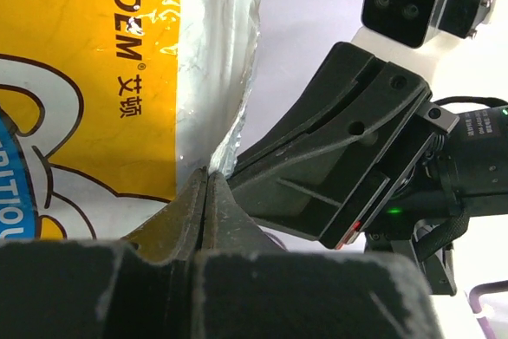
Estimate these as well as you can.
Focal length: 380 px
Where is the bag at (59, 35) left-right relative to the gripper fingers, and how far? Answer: Around 1.6 inches to the left.
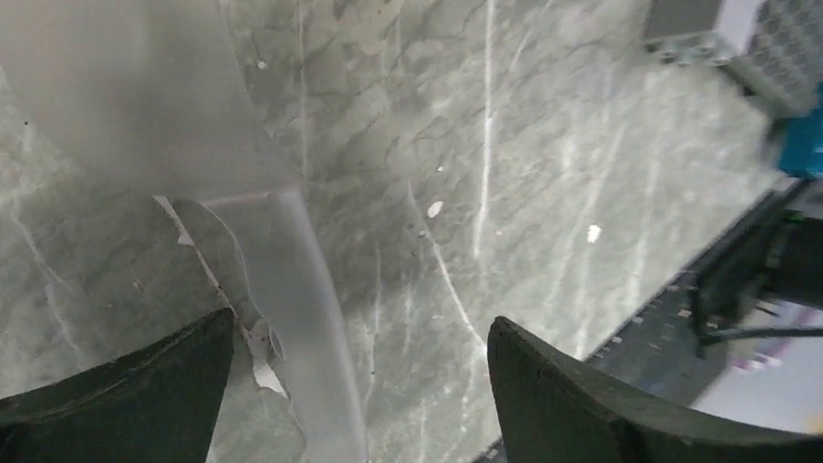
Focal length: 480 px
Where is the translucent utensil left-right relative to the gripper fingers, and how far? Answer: Around 2.4 inches to the left.
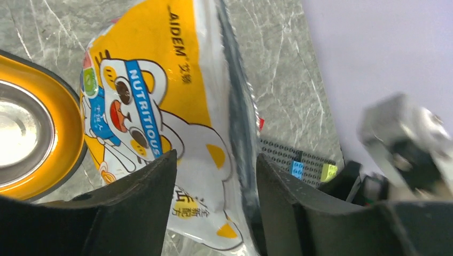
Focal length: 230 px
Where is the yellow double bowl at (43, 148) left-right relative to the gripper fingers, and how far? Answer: Around 9.9 inches to the left.
